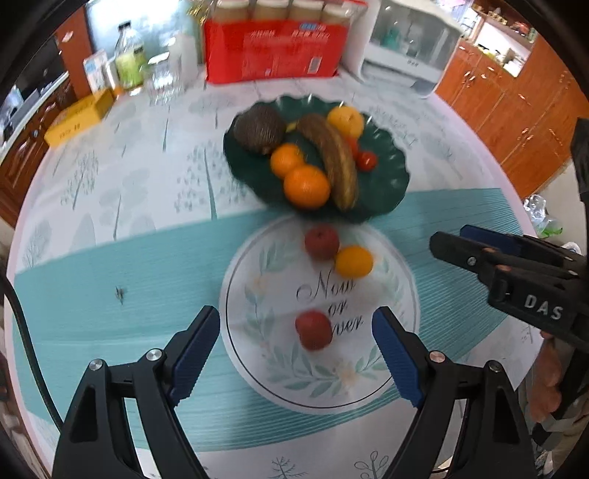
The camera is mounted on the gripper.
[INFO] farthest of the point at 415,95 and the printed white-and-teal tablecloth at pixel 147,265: point at 415,95
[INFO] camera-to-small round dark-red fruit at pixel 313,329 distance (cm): 17.0
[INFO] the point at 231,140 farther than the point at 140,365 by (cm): 18.9
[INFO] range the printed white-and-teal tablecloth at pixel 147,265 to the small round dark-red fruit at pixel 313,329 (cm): 17.5
